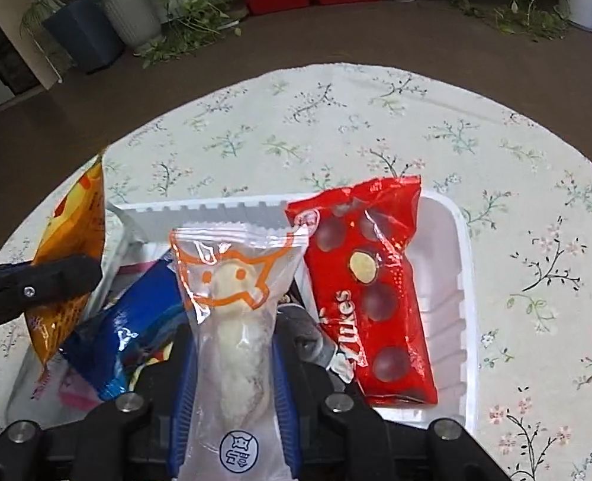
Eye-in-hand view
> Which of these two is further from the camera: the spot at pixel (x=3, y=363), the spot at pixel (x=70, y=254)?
The spot at pixel (x=3, y=363).
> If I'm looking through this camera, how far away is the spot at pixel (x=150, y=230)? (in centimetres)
25.8 centimeters.
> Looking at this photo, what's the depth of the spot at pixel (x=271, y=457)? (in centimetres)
9.7 centimeters.
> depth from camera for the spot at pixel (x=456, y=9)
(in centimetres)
133.6 centimeters.
